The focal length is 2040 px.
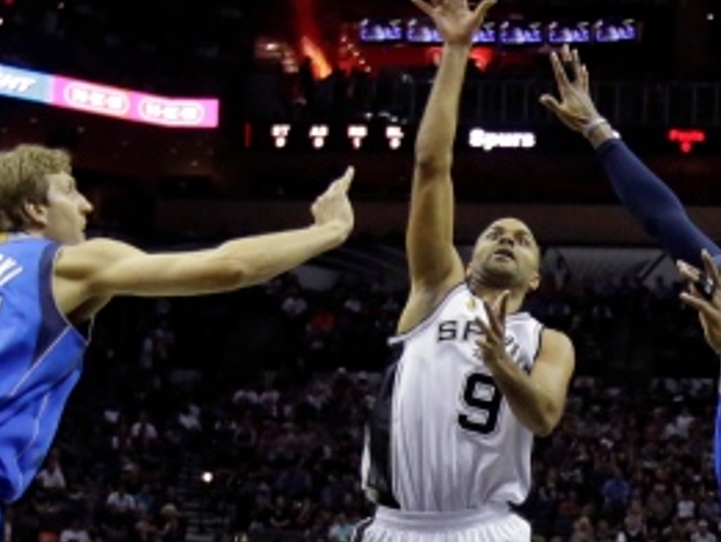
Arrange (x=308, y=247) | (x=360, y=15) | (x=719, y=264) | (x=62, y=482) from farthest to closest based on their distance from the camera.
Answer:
(x=360, y=15) → (x=62, y=482) → (x=719, y=264) → (x=308, y=247)

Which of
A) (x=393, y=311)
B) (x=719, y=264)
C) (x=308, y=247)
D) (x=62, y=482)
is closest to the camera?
(x=308, y=247)

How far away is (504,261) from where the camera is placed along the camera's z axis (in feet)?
22.4

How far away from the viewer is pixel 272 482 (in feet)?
93.6

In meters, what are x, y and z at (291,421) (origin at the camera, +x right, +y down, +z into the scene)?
(-1.03, 2.25, 30.64)

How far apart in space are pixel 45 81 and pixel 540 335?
27717 mm

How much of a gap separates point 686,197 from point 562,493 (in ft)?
36.6

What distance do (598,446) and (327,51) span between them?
15.5 m

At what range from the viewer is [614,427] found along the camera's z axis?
2983 cm

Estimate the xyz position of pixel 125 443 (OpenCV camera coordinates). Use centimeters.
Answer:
(-337, 249, 2969)

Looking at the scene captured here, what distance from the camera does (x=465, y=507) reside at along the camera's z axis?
679cm

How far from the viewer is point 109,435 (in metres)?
29.8

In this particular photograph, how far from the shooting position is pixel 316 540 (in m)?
26.5

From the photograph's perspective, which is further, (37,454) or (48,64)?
(48,64)

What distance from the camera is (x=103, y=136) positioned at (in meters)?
38.3

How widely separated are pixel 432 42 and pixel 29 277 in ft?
120

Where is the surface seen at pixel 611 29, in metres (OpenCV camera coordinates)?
(4.94, -4.76, 39.92)

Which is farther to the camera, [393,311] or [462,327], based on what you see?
[393,311]

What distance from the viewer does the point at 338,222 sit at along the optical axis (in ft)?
19.1

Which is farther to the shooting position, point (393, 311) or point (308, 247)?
point (393, 311)

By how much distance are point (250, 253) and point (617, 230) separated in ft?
105

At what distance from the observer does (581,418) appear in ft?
99.0

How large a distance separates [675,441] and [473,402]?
22.9m
